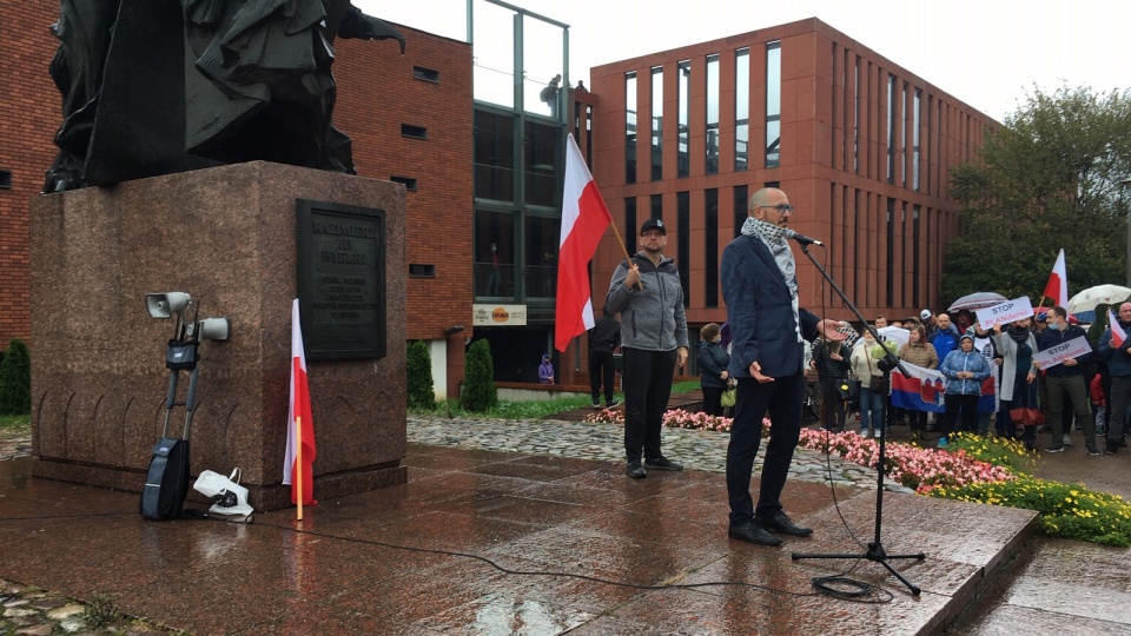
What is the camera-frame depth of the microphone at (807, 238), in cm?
497.3
